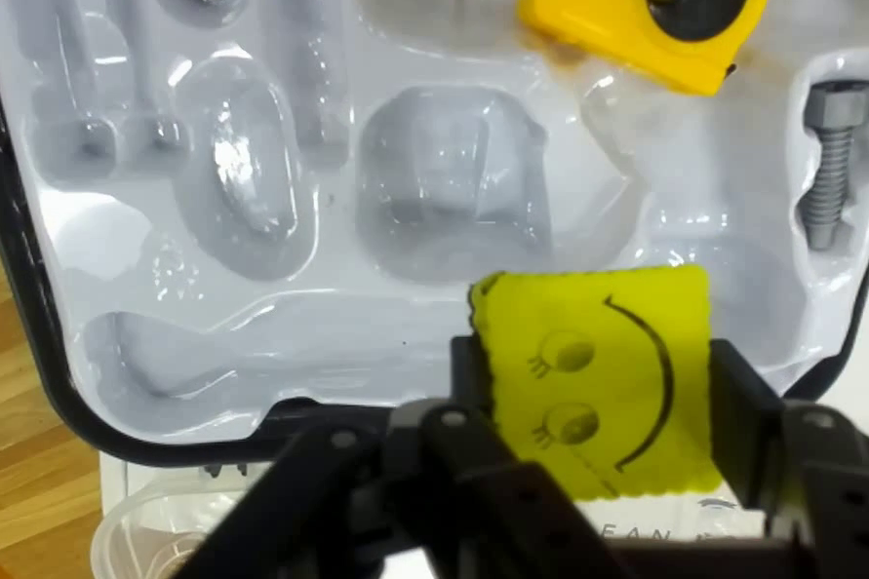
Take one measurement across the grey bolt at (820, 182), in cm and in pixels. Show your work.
Actual span ≈ 4.9 cm
Edges: (806, 238), (846, 79)
Span in the image = sqrt((846 - 806)^2 + (238 - 79)^2) = 164 px
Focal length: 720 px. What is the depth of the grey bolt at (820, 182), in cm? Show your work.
Distance from the camera = focal length * actual span / span in the image = 720 * 4.9 / 164 = 21.5 cm
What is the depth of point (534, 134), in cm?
22.8
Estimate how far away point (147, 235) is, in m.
0.223
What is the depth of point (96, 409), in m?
0.247
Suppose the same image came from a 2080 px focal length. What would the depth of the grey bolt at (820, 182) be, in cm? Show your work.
Distance from the camera = focal length * actual span / span in the image = 2080 * 4.9 / 164 = 62.1 cm
